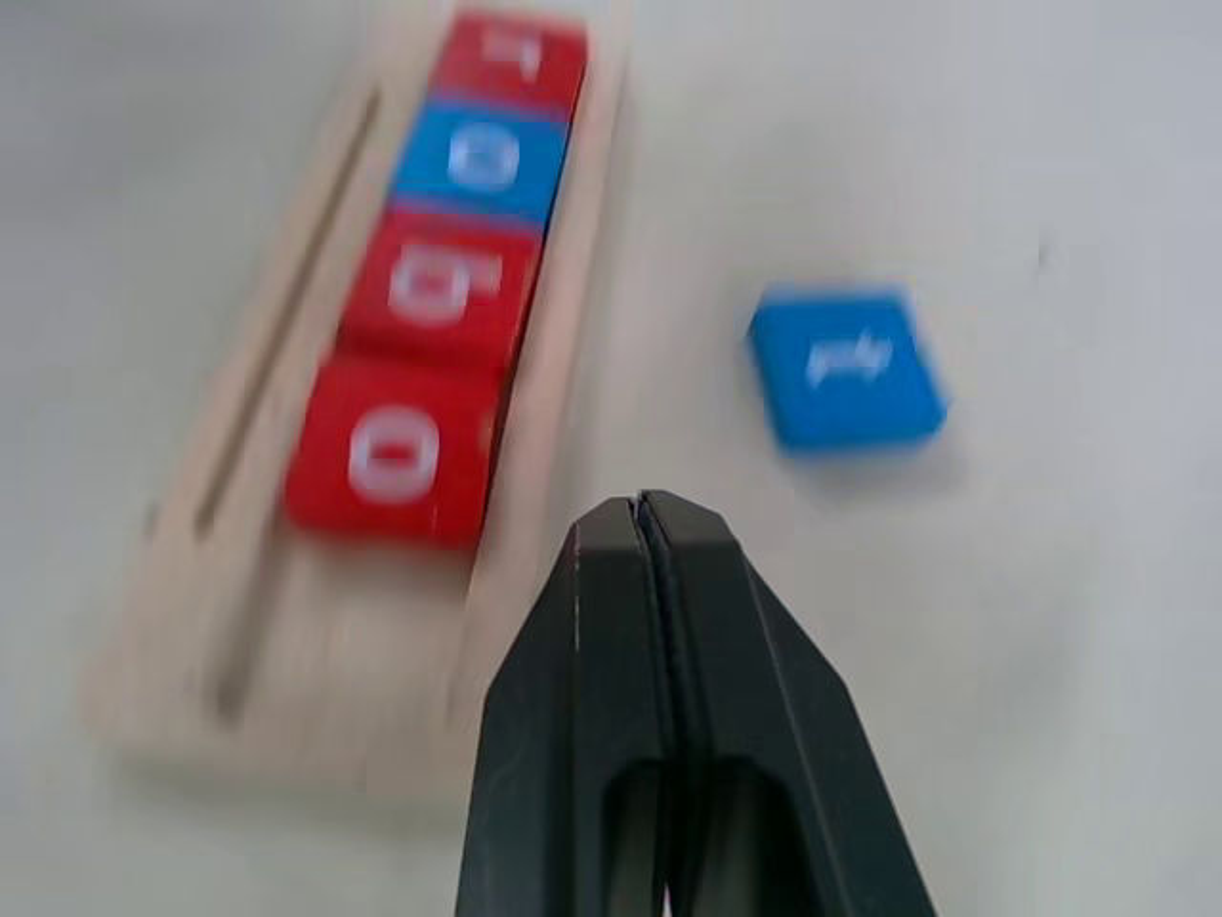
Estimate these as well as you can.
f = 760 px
- Looking at the picture, what's the actual width of the blue block at (846, 373) (mm)? A rough figure will do.
- Around 36 mm.
- Estimate depth: the blue block at (846, 373). Use mm. A rough figure will do.
- Around 159 mm.
- dist the blue block at (846, 373) to the red block at (392, 463) (mm)? A rough figure will do.
- Around 95 mm.
